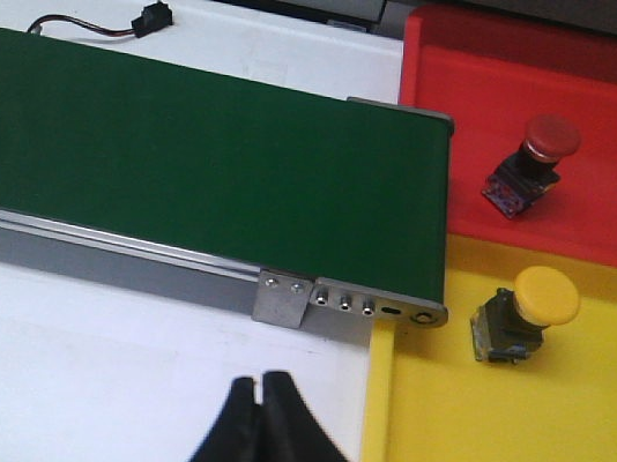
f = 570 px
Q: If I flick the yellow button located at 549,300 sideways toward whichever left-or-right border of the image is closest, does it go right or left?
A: right
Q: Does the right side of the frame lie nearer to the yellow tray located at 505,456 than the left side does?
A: yes
